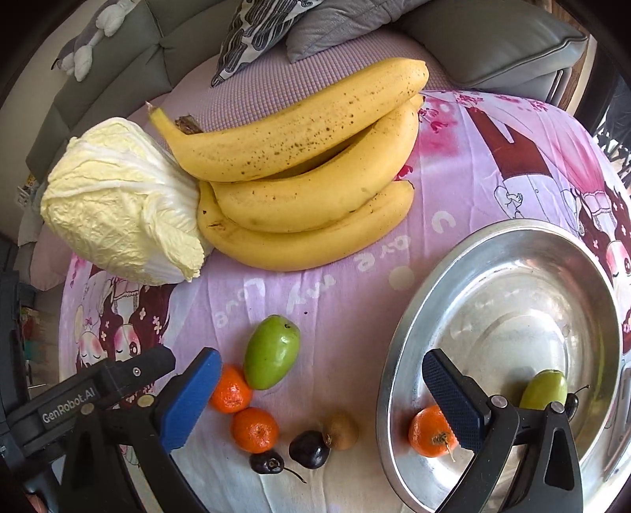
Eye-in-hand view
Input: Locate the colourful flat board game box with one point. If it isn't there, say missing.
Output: missing
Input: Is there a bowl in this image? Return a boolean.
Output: True
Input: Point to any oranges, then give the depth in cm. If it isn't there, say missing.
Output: <254, 429>, 15 cm
